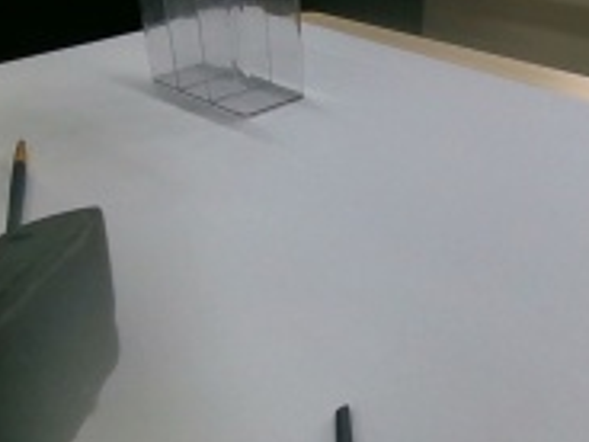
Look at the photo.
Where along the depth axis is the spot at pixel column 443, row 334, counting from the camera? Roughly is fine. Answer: 281 mm
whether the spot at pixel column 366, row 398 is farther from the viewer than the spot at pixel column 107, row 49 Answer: nope
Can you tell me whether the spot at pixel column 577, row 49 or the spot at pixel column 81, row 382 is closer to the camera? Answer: the spot at pixel column 81, row 382
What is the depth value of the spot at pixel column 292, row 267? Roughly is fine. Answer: 335 mm
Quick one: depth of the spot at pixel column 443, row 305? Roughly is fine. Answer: 297 mm
